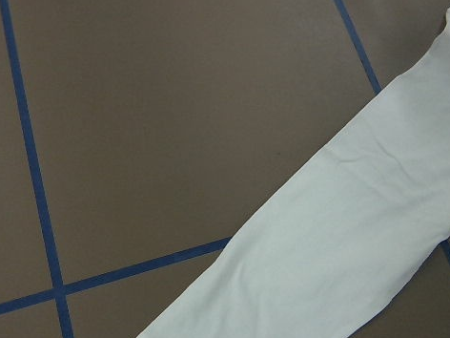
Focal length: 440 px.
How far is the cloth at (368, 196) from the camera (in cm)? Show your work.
Actual size: about 15.8 cm
Edges: (320, 150), (429, 254)
Size in the image = sqrt((429 - 320)^2 + (254 - 150)^2) = 151 px
Distance = focal length * actual size / size in the image = 440 * 15.8 / 151 = 46.0 cm
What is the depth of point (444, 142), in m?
0.516
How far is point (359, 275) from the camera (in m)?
0.459
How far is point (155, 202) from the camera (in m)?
0.468
